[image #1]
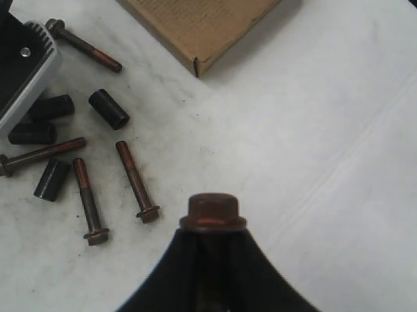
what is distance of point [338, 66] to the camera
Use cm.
35.1 centimetres

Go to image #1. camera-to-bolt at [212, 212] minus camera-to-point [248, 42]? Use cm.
-25.0 centimetres

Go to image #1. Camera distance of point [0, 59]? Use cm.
20.6 centimetres

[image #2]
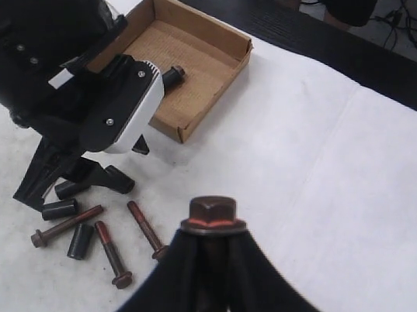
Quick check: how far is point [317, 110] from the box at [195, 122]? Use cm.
15.2 centimetres

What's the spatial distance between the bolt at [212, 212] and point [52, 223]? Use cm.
35.5 centimetres

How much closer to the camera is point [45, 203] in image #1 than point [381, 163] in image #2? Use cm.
10.5 centimetres

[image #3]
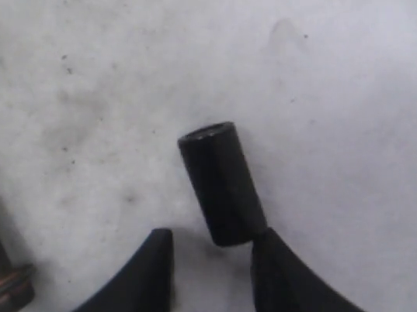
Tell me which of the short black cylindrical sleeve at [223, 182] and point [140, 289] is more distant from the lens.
The short black cylindrical sleeve at [223, 182]

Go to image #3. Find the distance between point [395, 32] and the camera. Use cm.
11.8 centimetres

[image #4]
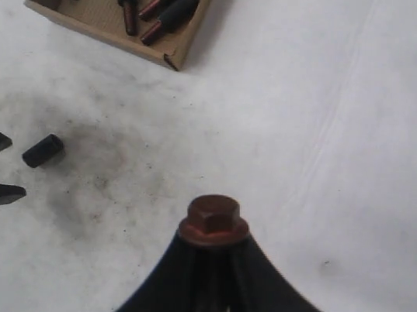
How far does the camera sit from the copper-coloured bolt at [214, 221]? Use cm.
10.1 centimetres

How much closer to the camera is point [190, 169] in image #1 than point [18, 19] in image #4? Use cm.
6.4 centimetres

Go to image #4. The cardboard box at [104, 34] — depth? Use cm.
33.8 centimetres

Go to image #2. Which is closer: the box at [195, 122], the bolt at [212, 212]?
The bolt

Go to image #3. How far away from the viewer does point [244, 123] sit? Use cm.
12.0 centimetres

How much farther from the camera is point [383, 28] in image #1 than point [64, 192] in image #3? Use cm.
23.6 centimetres

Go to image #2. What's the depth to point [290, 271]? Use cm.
38.9 centimetres

